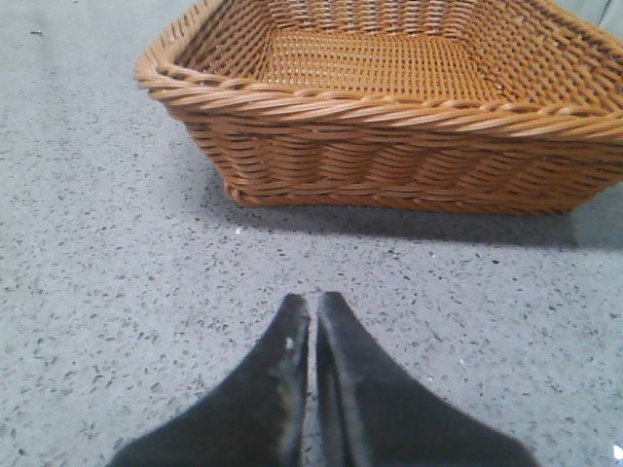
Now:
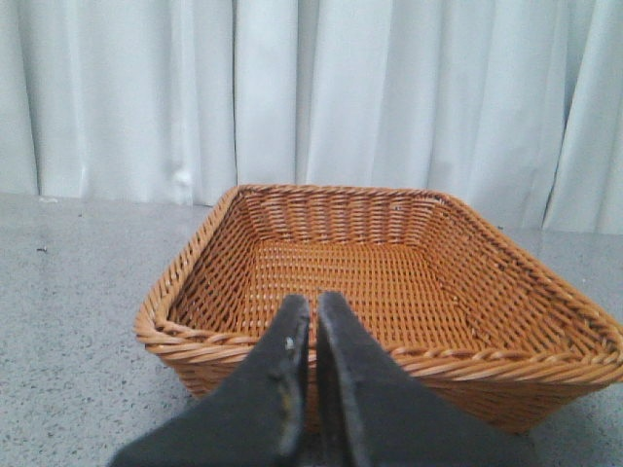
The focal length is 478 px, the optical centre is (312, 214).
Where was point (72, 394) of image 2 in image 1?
[81, 163]
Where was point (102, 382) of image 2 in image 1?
[112, 154]
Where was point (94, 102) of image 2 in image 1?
out of view
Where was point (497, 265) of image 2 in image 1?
[557, 43]
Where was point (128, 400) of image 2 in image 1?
[141, 171]
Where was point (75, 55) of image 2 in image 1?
out of view
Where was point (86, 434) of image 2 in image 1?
[98, 198]
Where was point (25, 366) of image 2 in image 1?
[29, 137]
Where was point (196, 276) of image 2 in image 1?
[204, 41]
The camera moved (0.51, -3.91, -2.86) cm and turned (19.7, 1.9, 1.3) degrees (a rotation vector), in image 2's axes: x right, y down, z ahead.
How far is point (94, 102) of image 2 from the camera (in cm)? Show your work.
Match in image 1: out of view, so can't triangulate
Depth ~ 65.0 cm
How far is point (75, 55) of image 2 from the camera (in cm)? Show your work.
Match in image 1: out of view, so can't triangulate
Depth ~ 63.2 cm
